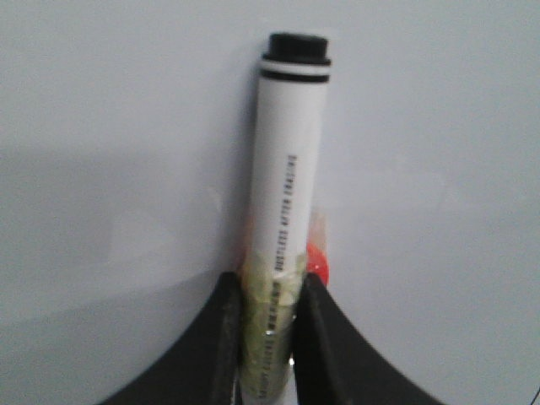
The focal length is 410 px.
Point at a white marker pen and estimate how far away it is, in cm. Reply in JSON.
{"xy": [295, 65], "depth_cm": 8.9}
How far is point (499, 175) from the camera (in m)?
0.123
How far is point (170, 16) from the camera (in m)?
0.089
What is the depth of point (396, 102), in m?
0.108
